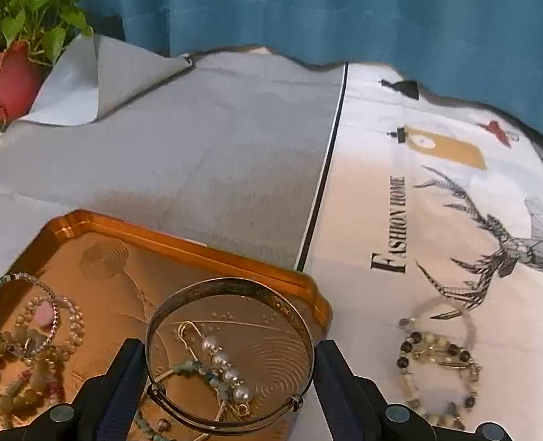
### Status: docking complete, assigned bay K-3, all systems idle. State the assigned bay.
K-3

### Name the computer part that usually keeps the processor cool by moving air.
A fan

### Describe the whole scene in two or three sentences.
A gripper with dark fingers holds a thin round bangle above a copper-coloured tray with beaded jewellery in it. More beaded jewellery lies to the right on a pale printed surface. A blue curtain-like fabric runs along the back, and a green plant in a red pot sits at the upper left.

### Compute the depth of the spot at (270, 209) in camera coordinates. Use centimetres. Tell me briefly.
It's 30.2 cm away.

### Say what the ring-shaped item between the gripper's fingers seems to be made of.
Shiny metal

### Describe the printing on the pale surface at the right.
It has dark lettering and a dark, branching bird-like design printed on it.

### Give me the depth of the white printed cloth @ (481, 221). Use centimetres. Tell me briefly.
Close to 29.6 cm.

